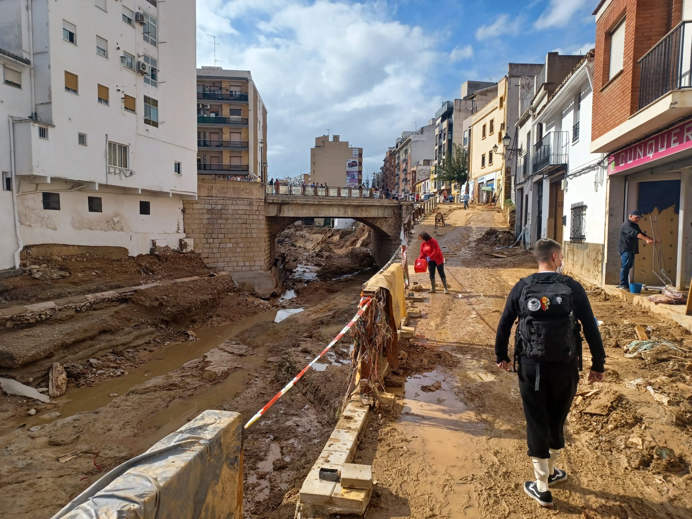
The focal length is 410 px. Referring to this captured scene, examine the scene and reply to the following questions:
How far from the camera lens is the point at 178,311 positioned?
52.9 feet

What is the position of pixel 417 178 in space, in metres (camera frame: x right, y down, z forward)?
(11.17, -12.63, 64.31)

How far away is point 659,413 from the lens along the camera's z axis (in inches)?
161

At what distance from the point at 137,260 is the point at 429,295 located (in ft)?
46.6

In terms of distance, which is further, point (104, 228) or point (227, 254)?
point (227, 254)

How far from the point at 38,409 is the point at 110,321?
4317mm

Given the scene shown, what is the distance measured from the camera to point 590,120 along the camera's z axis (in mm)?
11211

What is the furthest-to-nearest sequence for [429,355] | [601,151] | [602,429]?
[601,151] → [429,355] → [602,429]

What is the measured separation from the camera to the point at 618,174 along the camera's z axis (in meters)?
9.60

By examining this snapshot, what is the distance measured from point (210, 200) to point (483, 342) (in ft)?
61.4

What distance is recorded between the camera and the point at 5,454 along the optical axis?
24.1 feet

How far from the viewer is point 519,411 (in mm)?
4609

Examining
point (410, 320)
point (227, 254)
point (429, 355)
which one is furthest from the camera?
point (227, 254)

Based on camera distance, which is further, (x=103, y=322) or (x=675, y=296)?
(x=103, y=322)

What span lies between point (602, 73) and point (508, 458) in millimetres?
9892

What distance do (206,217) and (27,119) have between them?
9334 mm

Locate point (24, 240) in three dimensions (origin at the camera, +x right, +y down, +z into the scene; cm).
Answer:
(-1122, -67, 1441)

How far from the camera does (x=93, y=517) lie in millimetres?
1501

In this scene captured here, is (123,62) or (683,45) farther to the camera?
(123,62)

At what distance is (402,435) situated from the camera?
4137 millimetres

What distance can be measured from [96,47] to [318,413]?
1726 centimetres

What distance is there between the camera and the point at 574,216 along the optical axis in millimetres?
12352

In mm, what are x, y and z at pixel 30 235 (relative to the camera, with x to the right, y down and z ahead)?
(-11205, -853, 14664)
